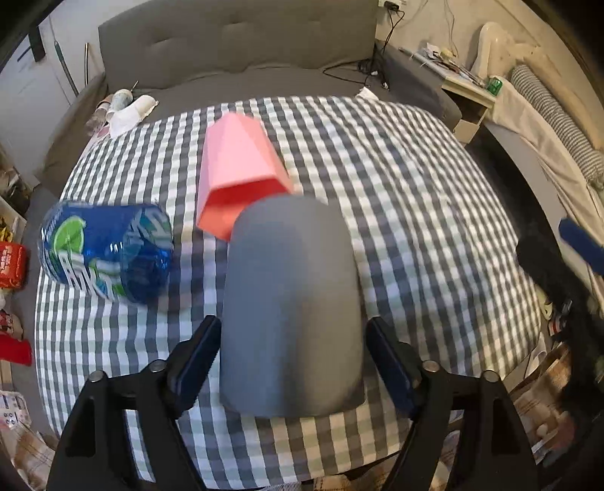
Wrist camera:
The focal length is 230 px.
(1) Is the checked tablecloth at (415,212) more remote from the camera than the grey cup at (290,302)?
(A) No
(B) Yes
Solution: (B) Yes
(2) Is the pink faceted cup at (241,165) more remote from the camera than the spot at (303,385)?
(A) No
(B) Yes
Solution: (B) Yes
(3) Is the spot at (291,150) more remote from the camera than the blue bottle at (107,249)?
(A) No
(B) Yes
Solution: (B) Yes
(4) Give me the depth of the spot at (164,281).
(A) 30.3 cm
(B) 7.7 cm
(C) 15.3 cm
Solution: (C) 15.3 cm
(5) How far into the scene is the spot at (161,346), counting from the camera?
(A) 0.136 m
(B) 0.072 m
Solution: (A) 0.136 m
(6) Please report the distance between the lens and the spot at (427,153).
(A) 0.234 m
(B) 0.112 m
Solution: (A) 0.234 m
